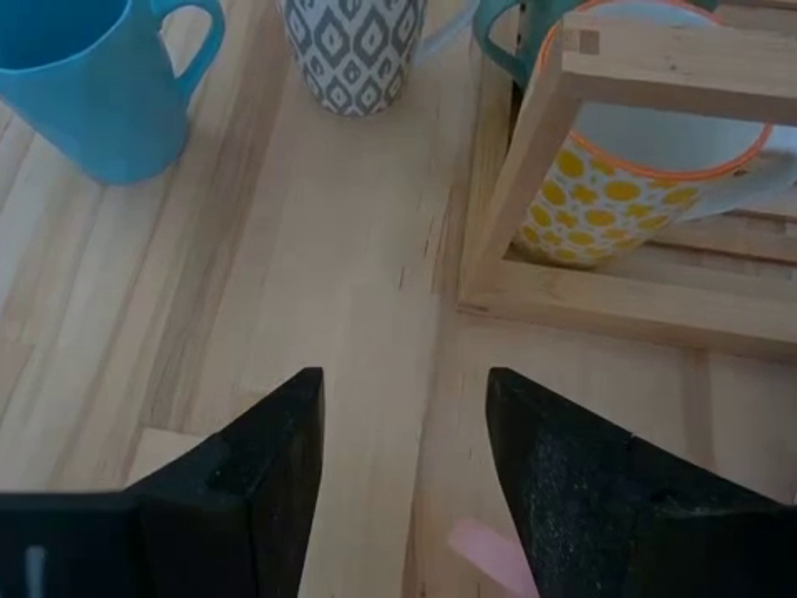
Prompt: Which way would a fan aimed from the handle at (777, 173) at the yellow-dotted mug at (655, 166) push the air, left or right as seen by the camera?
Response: left

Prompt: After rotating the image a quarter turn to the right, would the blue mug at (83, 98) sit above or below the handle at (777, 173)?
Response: above

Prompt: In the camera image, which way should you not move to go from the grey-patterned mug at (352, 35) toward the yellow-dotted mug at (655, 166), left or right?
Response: left

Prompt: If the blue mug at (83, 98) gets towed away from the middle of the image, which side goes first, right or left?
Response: left

